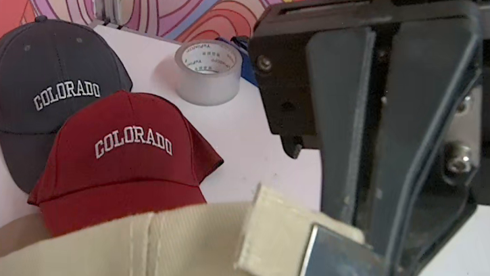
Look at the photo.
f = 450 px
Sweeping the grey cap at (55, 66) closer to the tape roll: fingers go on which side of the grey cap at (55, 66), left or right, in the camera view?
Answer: left
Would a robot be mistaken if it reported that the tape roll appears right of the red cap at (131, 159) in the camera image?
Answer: no
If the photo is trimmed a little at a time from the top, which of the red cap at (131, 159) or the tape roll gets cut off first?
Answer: the tape roll
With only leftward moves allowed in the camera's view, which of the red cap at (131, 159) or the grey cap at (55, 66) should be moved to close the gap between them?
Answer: the red cap
